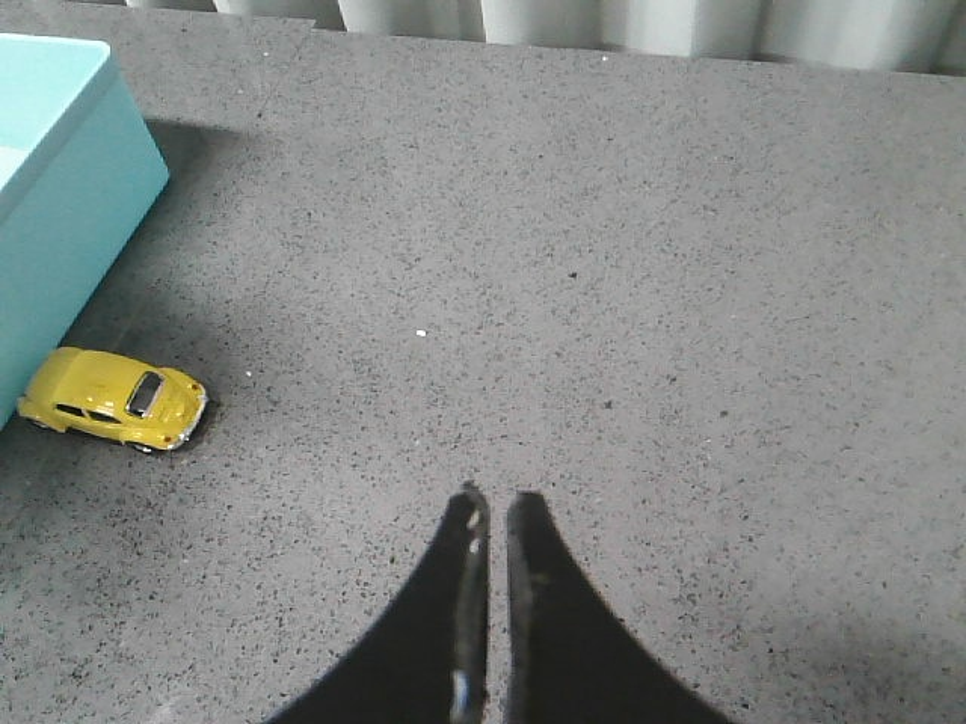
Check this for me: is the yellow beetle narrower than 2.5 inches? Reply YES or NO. YES.
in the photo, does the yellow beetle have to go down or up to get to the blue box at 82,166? up
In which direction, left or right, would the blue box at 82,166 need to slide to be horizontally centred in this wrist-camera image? right
